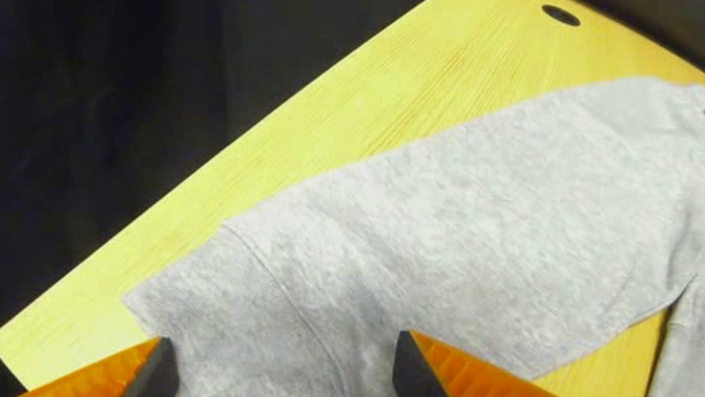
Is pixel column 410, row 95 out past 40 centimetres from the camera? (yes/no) no
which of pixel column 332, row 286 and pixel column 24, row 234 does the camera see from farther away pixel column 24, row 234
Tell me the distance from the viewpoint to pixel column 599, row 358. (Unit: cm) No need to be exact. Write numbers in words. seventeen centimetres
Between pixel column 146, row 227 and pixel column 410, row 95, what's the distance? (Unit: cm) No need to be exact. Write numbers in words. nineteen centimetres
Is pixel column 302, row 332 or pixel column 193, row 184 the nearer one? pixel column 302, row 332
